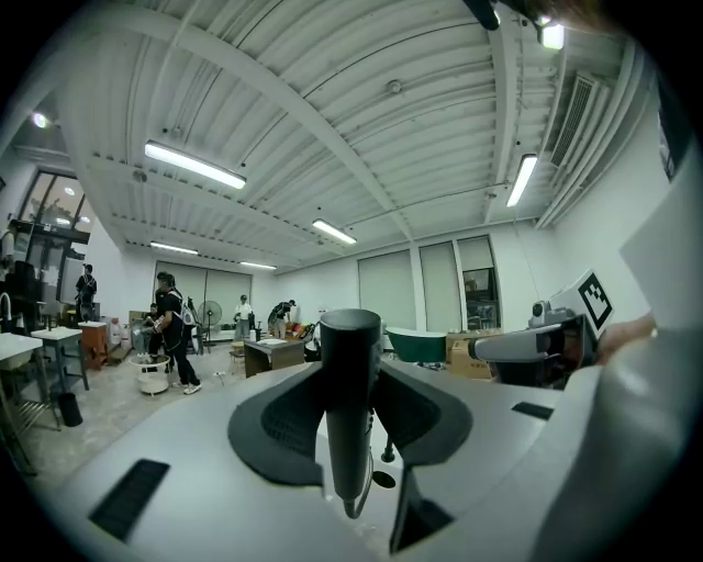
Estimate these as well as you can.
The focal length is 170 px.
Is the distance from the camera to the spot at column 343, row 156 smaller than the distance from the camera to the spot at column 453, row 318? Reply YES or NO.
YES
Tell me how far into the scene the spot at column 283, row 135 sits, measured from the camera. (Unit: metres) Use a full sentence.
The depth of the spot at column 283, row 135 is 1.31 m.
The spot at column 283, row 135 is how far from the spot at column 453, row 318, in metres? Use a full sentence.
The straight-line distance between the spot at column 453, row 318 and the spot at column 283, row 135 is 4.31 m.
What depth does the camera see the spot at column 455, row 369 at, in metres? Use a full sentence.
The distance from the camera to the spot at column 455, row 369 is 2.06 m.
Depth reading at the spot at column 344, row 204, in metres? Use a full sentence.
Measured from the camera, the spot at column 344, row 204 is 2.69 m away.
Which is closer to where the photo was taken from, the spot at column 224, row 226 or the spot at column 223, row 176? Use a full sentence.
Between the spot at column 224, row 226 and the spot at column 223, row 176, the one more in the foreground is the spot at column 223, row 176.
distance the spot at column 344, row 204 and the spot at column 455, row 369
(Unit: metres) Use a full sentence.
The spot at column 344, row 204 and the spot at column 455, row 369 are 3.20 m apart.
